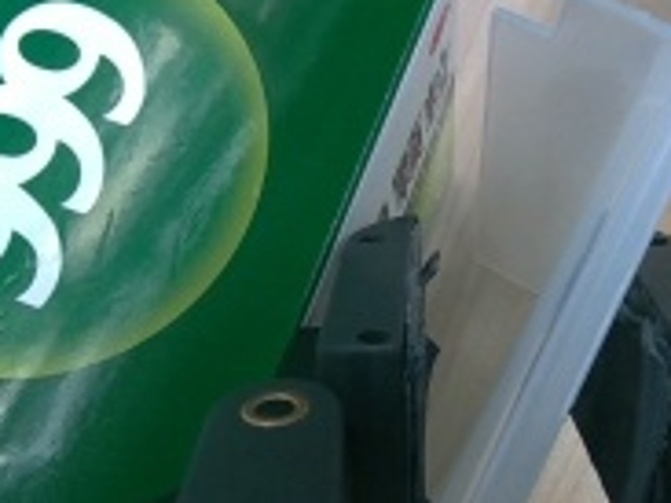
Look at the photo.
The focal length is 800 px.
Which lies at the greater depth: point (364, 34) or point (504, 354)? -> Point (504, 354)
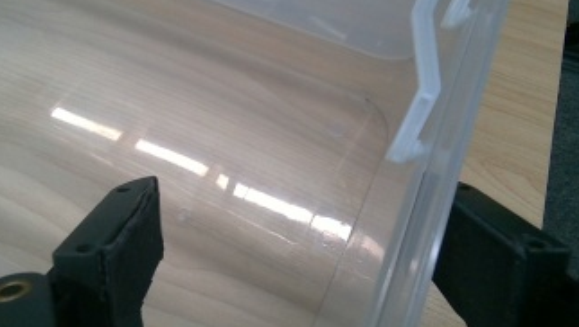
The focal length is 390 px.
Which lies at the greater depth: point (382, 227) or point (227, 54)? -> Point (227, 54)
